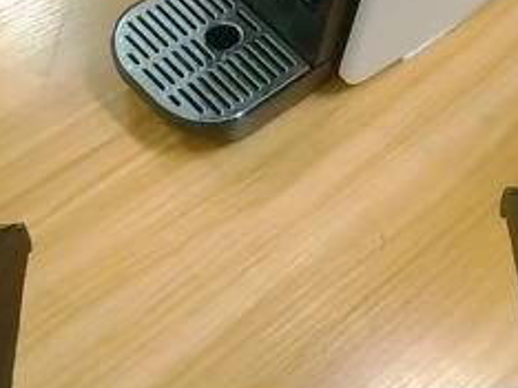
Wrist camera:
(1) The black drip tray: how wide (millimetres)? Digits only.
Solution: 85
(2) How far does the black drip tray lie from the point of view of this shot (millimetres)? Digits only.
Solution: 320
